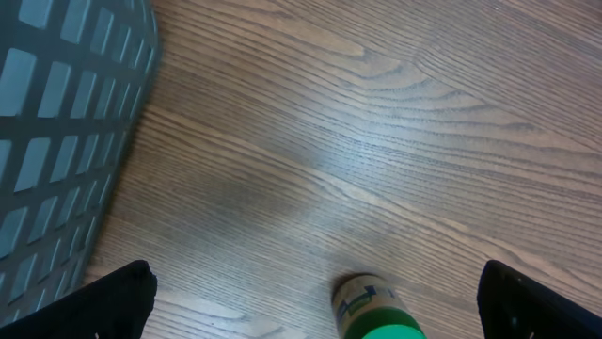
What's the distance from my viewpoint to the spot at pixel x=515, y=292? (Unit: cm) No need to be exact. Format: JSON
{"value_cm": 7}
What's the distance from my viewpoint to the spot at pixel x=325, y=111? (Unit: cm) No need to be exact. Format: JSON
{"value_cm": 29}
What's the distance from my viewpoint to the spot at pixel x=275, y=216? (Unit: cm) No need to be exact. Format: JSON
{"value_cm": 30}
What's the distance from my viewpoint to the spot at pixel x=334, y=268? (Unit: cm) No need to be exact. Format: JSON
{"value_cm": 31}
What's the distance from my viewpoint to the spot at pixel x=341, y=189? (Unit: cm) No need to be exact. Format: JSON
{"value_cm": 30}
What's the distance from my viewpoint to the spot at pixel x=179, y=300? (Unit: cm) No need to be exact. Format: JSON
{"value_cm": 30}
